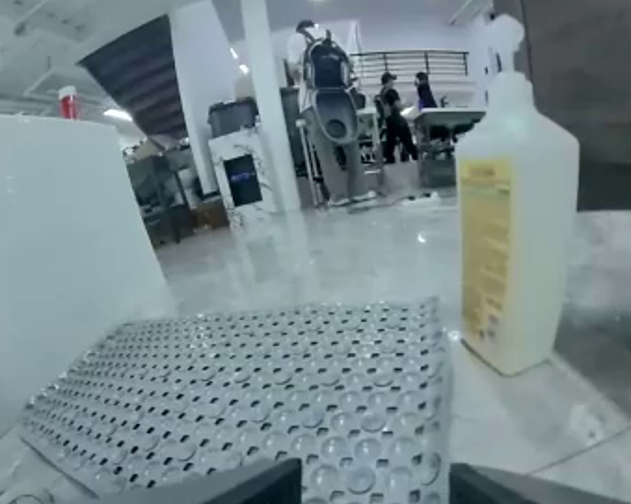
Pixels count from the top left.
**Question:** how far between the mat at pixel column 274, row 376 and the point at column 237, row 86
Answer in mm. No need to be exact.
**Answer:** 5187 mm.

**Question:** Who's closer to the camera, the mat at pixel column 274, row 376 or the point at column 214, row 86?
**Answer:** The mat at pixel column 274, row 376.

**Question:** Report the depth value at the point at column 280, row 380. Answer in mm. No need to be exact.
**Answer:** 288 mm.

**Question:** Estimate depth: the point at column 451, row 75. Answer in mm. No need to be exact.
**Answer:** 7640 mm.

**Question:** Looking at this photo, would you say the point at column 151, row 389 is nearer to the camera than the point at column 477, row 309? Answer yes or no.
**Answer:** No.

